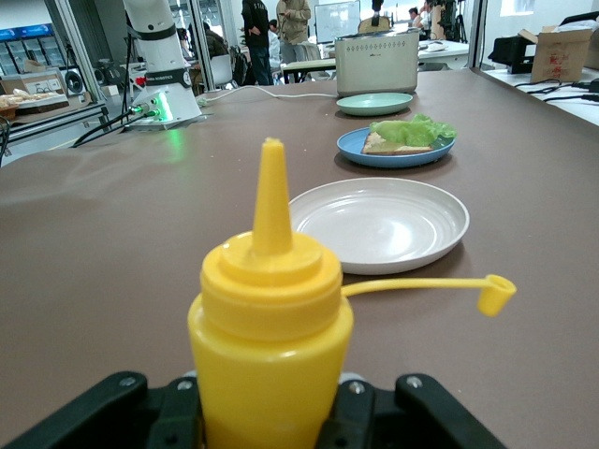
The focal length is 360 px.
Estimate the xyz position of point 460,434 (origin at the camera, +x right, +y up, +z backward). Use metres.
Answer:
(0.041, -0.054, -0.093)

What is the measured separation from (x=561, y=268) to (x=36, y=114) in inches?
84.40

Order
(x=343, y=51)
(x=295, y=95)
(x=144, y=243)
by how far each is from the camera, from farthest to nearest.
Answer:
(x=295, y=95), (x=343, y=51), (x=144, y=243)

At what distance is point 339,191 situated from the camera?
1.544 ft

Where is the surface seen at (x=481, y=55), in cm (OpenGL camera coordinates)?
(77.5, 73.6, -154.8)

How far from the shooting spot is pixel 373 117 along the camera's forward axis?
0.897 metres

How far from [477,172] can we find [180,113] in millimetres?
863

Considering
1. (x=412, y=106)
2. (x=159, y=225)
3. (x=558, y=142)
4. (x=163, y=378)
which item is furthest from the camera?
(x=412, y=106)

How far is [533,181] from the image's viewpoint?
0.478m

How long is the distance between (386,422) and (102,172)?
0.749 m

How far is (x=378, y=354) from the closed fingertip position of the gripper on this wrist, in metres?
0.113

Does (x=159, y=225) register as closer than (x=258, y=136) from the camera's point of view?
Yes

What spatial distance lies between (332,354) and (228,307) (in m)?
0.029

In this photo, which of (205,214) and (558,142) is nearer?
(205,214)

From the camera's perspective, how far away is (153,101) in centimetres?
104.6

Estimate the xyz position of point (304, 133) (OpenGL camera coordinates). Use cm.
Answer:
(0.6, 21.0, -81.9)

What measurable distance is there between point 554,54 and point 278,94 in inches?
34.48

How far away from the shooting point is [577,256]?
32.7cm

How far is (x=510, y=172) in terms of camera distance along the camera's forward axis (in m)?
0.510

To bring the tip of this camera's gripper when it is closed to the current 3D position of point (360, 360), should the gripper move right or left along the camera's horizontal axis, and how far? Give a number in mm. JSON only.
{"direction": "right", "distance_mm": 51}

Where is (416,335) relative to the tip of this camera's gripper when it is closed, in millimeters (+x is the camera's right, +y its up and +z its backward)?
(95, -20, -101)

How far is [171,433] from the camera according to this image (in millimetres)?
88

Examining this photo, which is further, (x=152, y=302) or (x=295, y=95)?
(x=295, y=95)

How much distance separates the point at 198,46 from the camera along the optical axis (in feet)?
5.729

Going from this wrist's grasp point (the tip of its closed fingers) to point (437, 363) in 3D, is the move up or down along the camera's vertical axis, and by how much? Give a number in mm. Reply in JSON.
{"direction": "down", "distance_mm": 32}

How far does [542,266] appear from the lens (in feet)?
1.047

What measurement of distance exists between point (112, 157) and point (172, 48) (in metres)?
0.422
